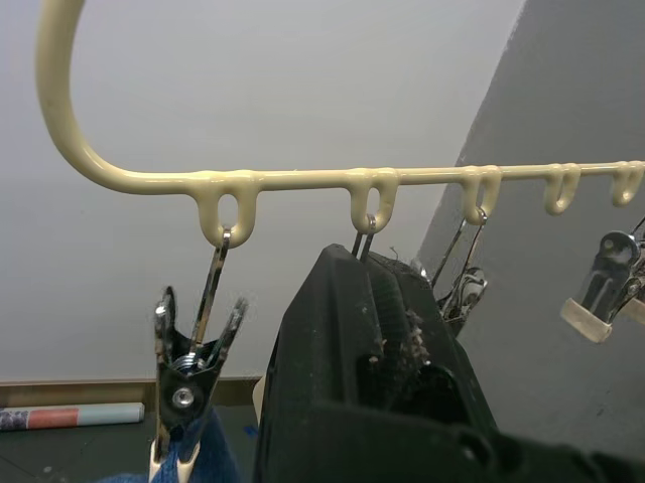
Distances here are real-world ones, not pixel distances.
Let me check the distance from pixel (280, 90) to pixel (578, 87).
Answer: 49.1 cm
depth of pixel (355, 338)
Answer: 6.5 cm
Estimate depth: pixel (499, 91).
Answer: 75.3 cm
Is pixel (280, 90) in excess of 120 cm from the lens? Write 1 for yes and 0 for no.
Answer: 0
